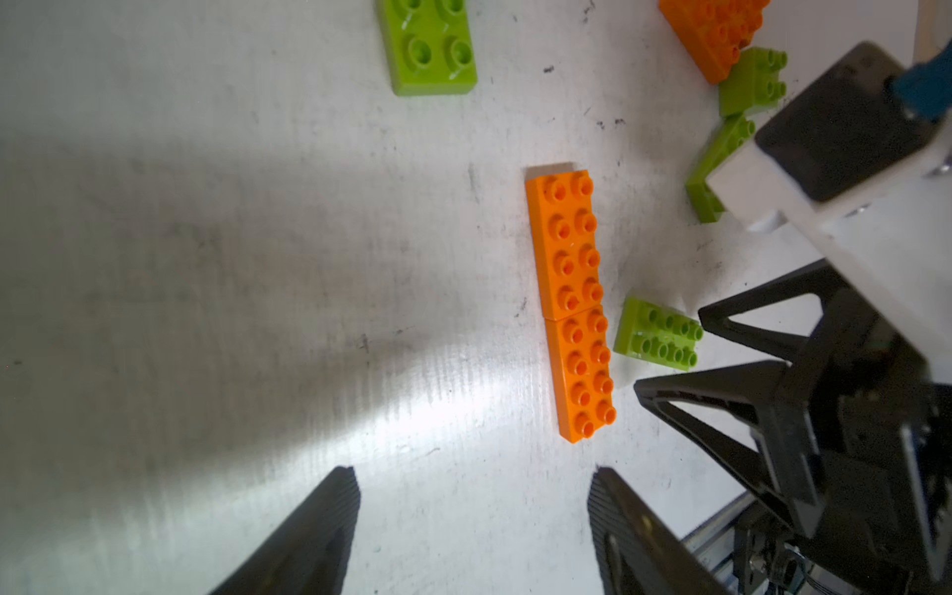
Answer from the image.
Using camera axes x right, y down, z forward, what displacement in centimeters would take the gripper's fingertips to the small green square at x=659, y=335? (10.9, -2.9, 10.0)
